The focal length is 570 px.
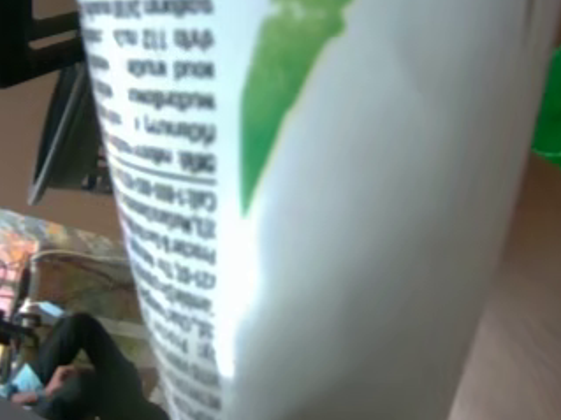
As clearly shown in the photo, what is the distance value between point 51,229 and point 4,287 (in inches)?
14.15

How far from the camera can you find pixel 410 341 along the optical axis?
0.065 meters

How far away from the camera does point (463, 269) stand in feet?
0.213

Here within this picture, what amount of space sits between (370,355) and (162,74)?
0.037 metres

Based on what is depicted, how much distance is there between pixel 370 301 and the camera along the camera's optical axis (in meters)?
0.062

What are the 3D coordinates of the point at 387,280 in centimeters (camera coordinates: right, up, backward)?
(1.2, -0.7, -6.1)

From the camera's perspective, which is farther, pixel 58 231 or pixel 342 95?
pixel 58 231

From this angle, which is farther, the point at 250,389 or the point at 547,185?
the point at 547,185

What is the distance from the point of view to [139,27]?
0.176 ft

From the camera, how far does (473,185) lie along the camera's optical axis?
0.060 meters

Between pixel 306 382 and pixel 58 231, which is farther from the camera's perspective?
pixel 58 231

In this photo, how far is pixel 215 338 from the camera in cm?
6.3

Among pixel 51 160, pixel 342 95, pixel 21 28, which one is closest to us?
pixel 342 95

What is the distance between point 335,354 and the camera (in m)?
0.063

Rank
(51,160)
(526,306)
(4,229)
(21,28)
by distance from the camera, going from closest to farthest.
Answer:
(21,28) → (526,306) → (51,160) → (4,229)

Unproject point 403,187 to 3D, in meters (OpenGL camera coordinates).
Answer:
(0.013, 0.002, -0.057)

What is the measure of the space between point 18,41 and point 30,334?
204.0 cm

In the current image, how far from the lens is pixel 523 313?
0.371 meters

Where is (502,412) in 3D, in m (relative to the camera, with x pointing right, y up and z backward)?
(0.142, -0.129, -0.365)

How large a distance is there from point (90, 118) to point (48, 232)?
229.1 centimetres

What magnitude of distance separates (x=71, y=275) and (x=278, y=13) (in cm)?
257.1

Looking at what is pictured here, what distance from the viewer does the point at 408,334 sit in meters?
0.065

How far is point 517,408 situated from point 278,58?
0.367 meters
